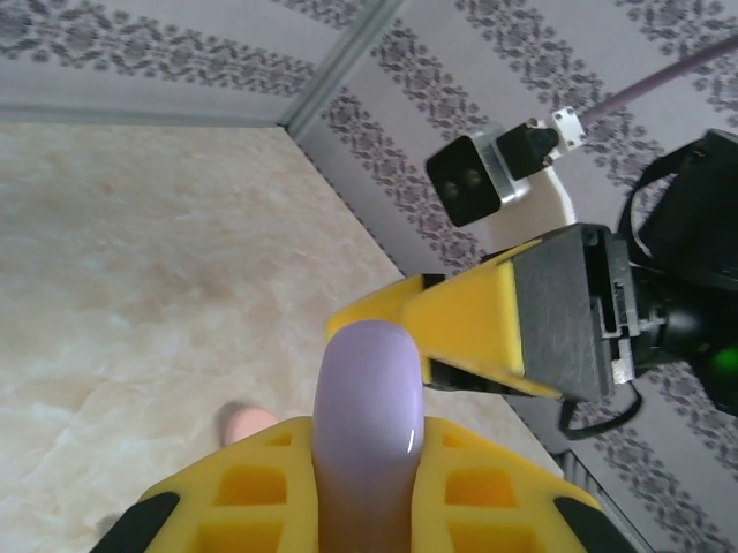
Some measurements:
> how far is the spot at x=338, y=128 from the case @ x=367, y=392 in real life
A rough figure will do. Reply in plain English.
The Euclidean distance from the case @ x=367, y=392 to the spot at x=338, y=128 measures 759 millimetres.
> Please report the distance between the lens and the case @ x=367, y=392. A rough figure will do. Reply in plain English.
The case @ x=367, y=392 has a depth from the camera of 76 millimetres.
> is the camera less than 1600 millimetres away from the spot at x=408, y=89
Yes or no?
Yes
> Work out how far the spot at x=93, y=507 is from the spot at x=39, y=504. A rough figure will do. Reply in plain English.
The spot at x=39, y=504 lies at a distance from the spot at x=93, y=507 of about 28 millimetres.
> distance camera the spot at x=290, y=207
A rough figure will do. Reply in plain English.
From the viewpoint of this photo, the spot at x=290, y=207 is 618 millimetres away.
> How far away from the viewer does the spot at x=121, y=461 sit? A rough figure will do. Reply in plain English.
From the lens, the spot at x=121, y=461 is about 298 millimetres away.
